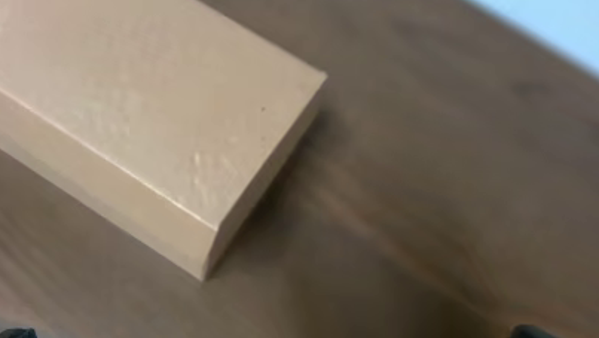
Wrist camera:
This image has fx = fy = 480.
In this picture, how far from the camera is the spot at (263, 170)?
Around 10.9 inches.

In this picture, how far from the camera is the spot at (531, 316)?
Around 15.0 inches.

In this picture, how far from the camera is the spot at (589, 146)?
Around 19.4 inches.

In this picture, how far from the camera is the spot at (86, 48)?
Around 10.9 inches.

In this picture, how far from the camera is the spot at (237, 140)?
Around 10.7 inches.

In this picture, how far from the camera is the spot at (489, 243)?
Around 16.0 inches.

